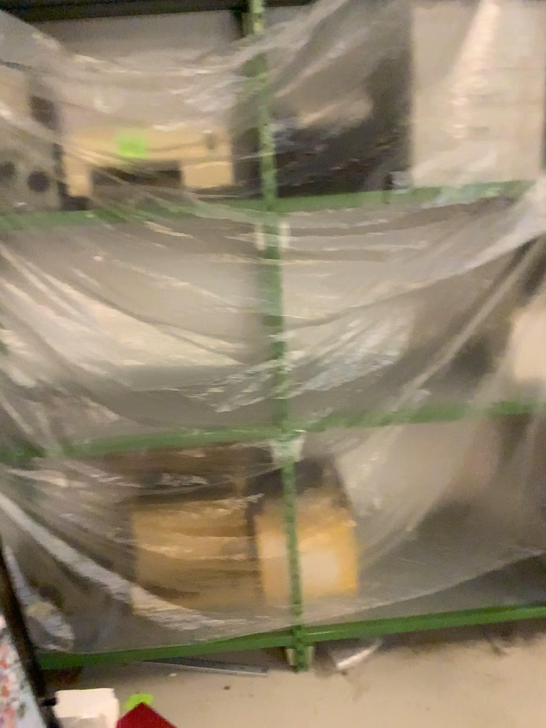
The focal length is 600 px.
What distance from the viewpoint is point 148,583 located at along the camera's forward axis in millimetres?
1919

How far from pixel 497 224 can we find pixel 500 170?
19cm

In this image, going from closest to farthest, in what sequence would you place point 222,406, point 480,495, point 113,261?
point 113,261 → point 222,406 → point 480,495

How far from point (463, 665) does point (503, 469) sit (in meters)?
0.69

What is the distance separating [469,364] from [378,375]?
0.86ft

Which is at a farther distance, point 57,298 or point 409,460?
point 409,460

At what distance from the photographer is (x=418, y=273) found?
5.34ft

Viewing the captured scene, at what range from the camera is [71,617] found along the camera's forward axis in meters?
1.99

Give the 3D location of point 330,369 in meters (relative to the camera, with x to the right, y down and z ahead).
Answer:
(0.17, 0.04, 1.77)

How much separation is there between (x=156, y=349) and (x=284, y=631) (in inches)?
42.1

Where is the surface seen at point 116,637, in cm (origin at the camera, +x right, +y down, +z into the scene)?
(-53, 96, 207)

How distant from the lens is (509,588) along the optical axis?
2119 millimetres

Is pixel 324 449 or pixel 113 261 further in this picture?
pixel 324 449

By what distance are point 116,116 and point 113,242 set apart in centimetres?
31

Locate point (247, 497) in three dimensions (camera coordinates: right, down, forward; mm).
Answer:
(-73, 426, 1816)

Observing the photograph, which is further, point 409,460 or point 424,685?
point 424,685

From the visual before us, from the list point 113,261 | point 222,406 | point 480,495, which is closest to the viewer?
point 113,261

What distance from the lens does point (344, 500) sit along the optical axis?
1782mm

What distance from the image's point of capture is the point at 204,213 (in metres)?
1.61

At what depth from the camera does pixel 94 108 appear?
148 cm

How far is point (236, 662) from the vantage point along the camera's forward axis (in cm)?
208

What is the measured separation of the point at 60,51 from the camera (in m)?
1.45

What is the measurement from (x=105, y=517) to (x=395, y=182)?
4.20ft
